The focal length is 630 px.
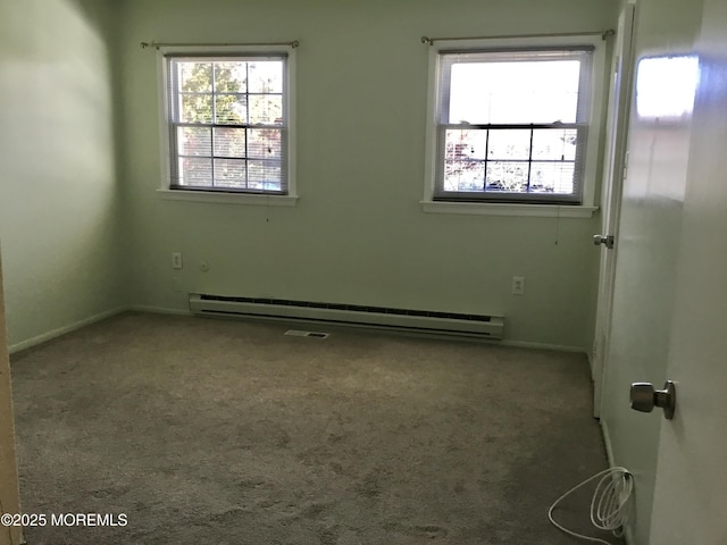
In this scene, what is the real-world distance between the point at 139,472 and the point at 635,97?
7.99 feet

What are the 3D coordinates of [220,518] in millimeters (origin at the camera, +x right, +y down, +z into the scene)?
(-484, 836, 2154)

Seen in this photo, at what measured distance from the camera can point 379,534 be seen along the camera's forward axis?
208 centimetres

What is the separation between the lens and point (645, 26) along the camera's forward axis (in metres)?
2.36

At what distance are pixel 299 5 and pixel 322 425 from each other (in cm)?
283

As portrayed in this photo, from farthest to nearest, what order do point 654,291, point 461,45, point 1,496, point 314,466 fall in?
point 461,45, point 314,466, point 654,291, point 1,496

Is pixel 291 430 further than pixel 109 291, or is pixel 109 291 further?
pixel 109 291

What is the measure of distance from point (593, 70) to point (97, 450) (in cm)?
338

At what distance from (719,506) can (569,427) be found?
2396 mm

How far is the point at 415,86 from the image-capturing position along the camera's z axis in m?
4.11

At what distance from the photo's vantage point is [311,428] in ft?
9.43

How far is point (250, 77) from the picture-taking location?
14.5ft

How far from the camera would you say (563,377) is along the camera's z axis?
11.8 ft

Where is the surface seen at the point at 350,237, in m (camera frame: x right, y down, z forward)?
(-0.09, -0.24, 4.41)

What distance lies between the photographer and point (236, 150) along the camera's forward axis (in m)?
4.54

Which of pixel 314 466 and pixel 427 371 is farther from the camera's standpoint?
pixel 427 371

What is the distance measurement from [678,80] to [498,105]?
2.39 metres

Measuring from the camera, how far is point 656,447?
64.0 inches

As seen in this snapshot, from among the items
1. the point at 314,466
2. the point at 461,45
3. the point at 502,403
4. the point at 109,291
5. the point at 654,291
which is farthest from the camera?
the point at 109,291

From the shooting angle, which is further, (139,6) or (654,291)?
(139,6)

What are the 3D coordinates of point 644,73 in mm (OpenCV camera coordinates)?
(1024, -726, 2309)

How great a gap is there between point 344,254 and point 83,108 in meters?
2.06

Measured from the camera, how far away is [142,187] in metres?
4.75
